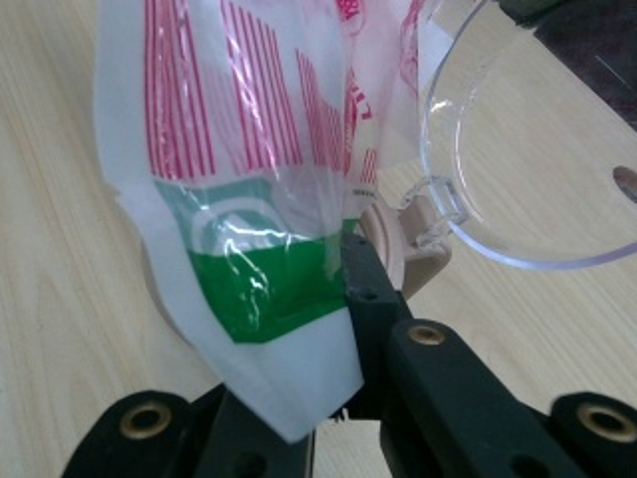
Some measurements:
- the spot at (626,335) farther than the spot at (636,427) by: 23.5 cm
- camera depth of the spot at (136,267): 20.2 cm
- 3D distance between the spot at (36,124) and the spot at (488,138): 32.2 cm
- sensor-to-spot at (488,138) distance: 36.1 cm
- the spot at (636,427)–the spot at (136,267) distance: 19.3 cm
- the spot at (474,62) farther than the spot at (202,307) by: 7.0 cm
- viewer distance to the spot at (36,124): 22.4 cm
